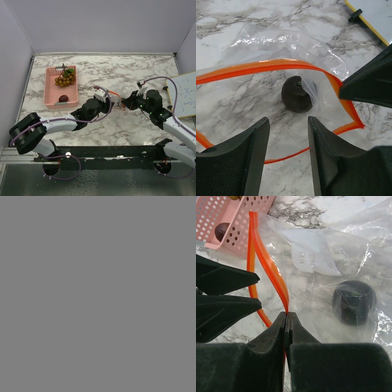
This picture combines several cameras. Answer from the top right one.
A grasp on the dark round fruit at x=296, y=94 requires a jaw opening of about 0.044 metres.
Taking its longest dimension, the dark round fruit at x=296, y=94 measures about 0.064 metres.
